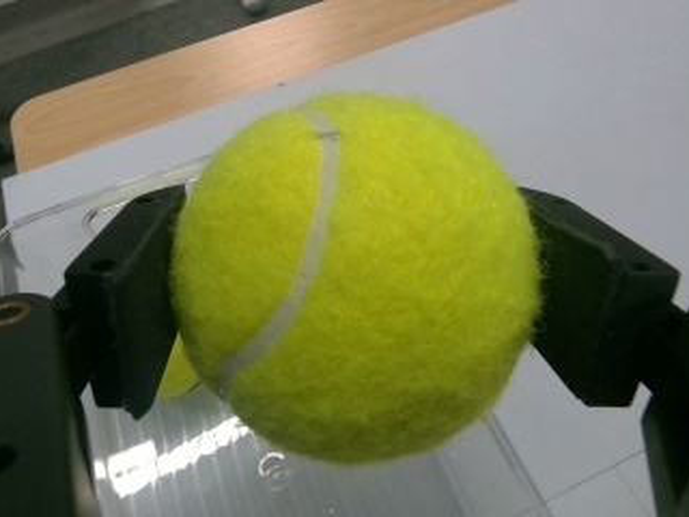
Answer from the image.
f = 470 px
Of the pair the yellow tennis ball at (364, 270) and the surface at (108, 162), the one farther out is the surface at (108, 162).
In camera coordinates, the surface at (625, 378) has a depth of 8.4 centimeters.
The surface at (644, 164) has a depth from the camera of 30.1 centimeters.
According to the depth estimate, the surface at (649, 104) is 32.5 centimeters from the camera.
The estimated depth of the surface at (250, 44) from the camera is 39.3 centimeters.
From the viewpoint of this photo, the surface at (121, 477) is 21.1 centimeters away.
